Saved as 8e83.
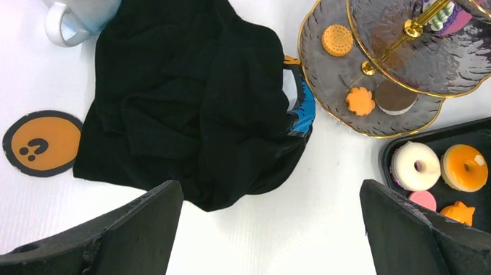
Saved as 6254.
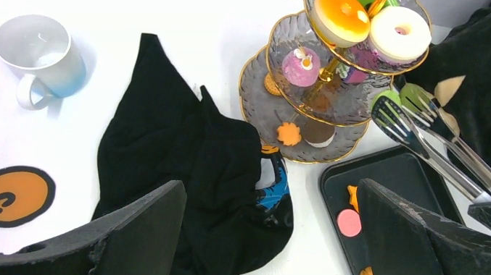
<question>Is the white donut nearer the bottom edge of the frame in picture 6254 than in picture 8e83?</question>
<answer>no</answer>
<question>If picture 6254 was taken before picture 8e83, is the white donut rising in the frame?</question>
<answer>no</answer>
